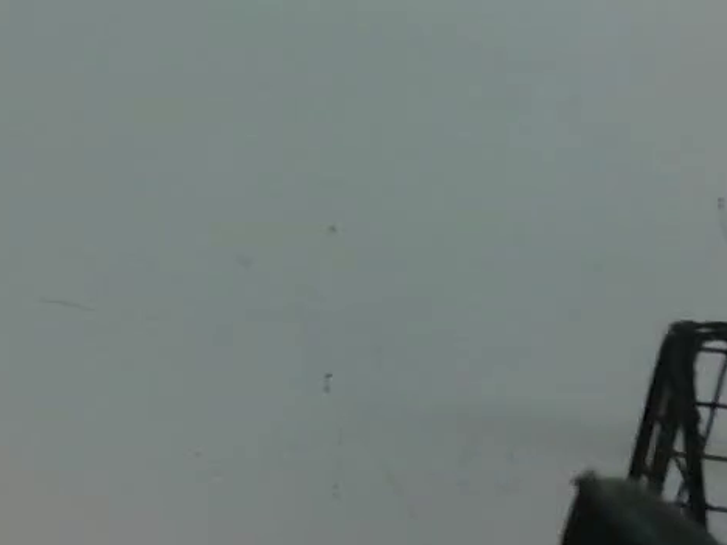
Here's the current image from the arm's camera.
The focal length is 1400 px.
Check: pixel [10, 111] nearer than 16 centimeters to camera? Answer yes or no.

No.

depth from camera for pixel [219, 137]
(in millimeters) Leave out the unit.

396

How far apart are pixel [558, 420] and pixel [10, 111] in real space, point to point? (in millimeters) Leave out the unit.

190

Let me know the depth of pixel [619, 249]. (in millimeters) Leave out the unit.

417

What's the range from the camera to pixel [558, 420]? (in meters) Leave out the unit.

0.440

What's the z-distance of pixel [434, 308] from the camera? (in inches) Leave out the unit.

16.6

